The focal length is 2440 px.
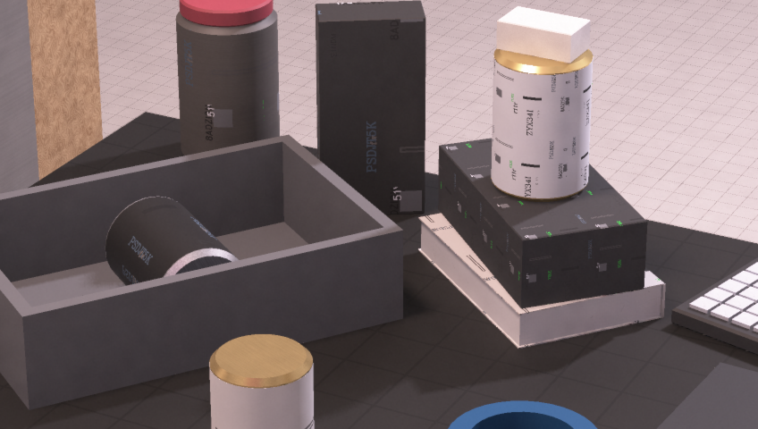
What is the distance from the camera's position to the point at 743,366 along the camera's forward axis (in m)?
1.791

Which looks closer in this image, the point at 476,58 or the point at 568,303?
the point at 568,303

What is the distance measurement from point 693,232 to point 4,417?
599 millimetres

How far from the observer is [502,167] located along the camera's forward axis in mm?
1843

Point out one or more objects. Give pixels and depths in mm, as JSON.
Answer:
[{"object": "jar", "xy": [227, 73], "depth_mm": 2059}]

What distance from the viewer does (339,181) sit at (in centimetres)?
190.5

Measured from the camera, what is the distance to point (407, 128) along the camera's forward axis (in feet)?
6.533

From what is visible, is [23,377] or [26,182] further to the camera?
[26,182]

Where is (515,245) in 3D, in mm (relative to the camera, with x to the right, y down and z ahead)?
(100, 23, 1802)

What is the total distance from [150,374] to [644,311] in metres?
0.379

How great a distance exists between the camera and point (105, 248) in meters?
1.936

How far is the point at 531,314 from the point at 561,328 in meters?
0.031

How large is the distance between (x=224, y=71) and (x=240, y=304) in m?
0.332

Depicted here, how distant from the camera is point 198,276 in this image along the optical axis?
1.759 m

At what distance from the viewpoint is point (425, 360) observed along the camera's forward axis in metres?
1.800

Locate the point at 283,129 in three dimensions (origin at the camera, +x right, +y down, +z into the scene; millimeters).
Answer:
(-150, -135, 3857)

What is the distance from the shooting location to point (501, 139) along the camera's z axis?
6.019ft

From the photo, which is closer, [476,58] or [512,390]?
[512,390]
